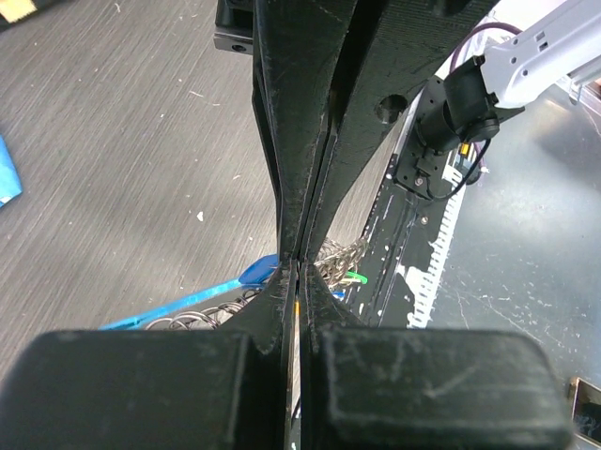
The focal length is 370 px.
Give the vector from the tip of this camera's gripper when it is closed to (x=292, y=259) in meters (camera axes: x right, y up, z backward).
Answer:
(-0.001, 0.004, 0.002)

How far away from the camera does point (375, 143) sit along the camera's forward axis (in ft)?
0.367

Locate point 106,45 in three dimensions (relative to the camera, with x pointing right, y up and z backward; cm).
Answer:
(-22.7, 21.3, -42.6)

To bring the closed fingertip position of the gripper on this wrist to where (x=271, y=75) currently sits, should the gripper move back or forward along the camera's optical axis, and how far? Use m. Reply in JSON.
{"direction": "back", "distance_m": 0.063}

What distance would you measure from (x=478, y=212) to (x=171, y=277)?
44.6 cm

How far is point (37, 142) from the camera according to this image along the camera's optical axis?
383mm

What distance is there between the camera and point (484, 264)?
0.539 metres

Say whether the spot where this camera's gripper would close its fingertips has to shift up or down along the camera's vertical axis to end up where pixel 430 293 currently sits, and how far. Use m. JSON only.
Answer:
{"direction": "down", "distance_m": 0.075}

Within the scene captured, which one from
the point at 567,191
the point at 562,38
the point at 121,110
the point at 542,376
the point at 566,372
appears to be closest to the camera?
the point at 542,376

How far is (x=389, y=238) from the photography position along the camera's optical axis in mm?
497

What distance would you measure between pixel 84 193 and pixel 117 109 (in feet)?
0.344

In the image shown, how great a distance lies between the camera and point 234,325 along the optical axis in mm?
83

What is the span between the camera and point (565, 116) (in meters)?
0.670

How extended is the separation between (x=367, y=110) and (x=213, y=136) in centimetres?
37.7

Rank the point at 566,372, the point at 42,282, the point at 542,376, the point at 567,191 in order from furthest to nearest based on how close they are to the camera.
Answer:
the point at 567,191
the point at 566,372
the point at 42,282
the point at 542,376

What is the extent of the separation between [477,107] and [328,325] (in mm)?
417

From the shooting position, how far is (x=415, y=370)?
0.032m

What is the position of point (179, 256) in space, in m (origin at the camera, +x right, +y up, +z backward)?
(-0.134, -0.033, -0.407)

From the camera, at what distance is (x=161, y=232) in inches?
15.98

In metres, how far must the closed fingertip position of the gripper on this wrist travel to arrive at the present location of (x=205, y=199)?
0.304

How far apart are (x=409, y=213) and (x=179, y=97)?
337 mm

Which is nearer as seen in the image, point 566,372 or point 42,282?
point 42,282

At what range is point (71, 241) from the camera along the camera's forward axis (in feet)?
1.233

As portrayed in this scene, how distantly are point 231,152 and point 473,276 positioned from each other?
0.380m

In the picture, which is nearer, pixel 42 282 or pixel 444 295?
pixel 42 282

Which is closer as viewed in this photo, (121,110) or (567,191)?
(121,110)

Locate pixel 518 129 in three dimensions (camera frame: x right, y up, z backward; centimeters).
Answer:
(37.2, 16.5, -62.2)
